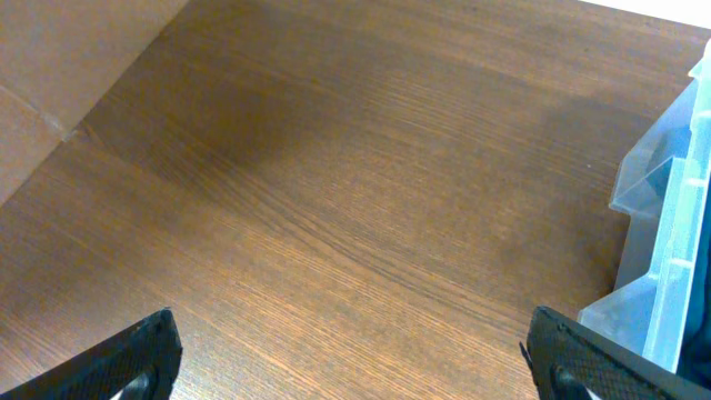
Can you see whether the spot at (141,267) or the spot at (316,363) is farther from the camera?

The spot at (141,267).

Which is nearer to the camera, would you say: the spot at (392,62) or the spot at (406,209)?

The spot at (406,209).

Is the spot at (509,216) nearer than 47 centimetres to the camera or not?

Yes.

Quick one: depth of the spot at (591,192), in centimetres? Roughly is fine.

35 centimetres.

What distance is the spot at (577,306) from the camera at, in centimetres? Roughly is fine.

31 centimetres.

What's the spatial distance between the spot at (392,62) and the spot at (406,209), in centimetres? Roughly is fine.

19 centimetres.

